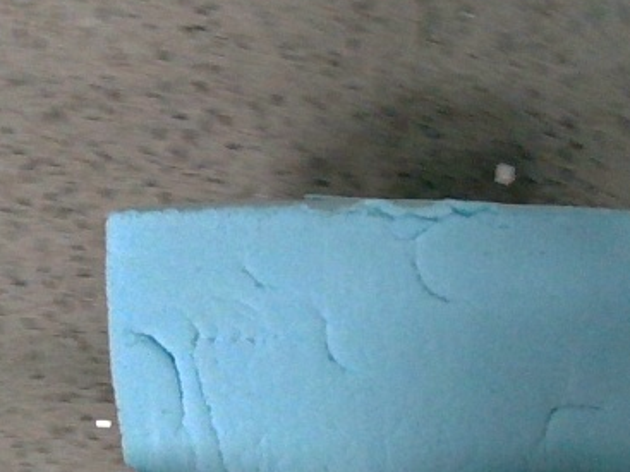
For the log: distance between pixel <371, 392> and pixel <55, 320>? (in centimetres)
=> 10.5 centimetres.
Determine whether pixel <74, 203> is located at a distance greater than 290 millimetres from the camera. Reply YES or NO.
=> NO.
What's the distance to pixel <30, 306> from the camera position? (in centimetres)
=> 14.7 centimetres.
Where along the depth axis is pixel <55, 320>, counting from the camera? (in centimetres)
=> 14.7 centimetres.
